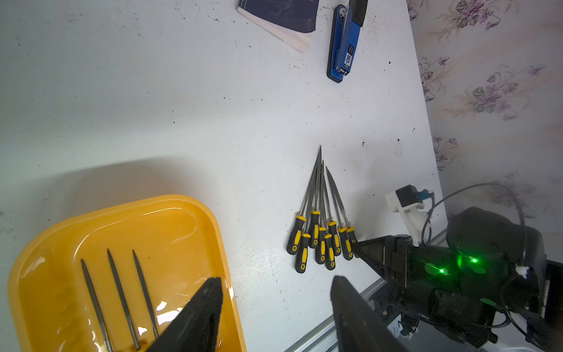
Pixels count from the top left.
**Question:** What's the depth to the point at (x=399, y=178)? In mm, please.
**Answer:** Roughly 495 mm from the viewpoint.

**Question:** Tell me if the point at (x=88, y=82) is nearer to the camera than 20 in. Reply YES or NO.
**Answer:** YES.

